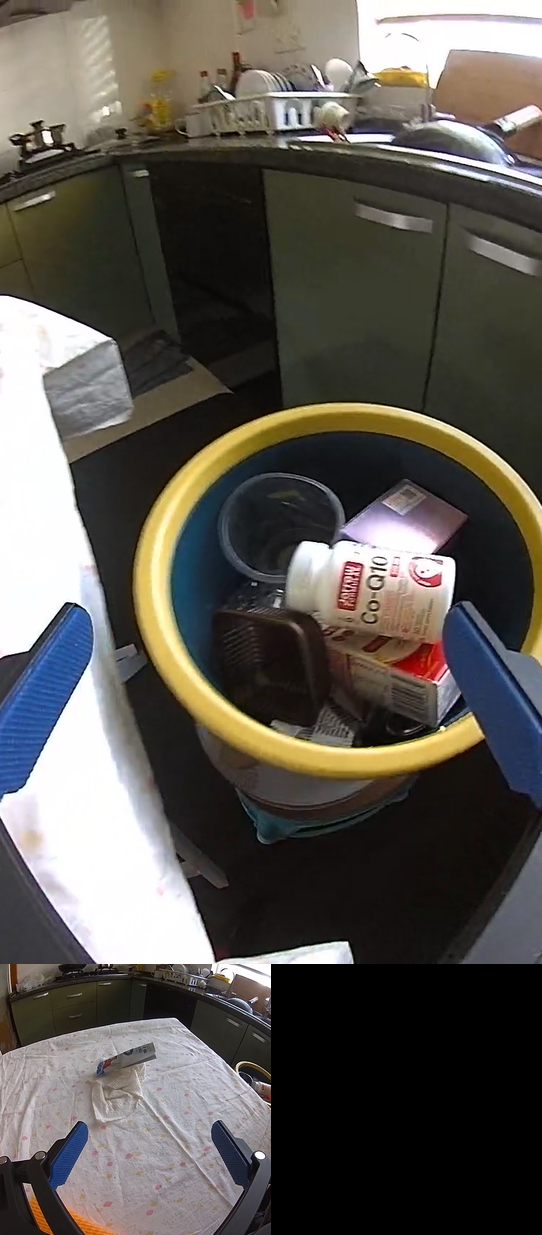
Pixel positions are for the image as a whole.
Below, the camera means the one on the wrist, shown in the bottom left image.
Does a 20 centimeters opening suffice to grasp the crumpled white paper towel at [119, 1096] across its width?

yes

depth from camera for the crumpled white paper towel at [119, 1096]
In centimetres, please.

26.8 centimeters

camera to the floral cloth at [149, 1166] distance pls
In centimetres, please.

18.8 centimeters

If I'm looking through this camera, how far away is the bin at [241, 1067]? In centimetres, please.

50.8 centimeters

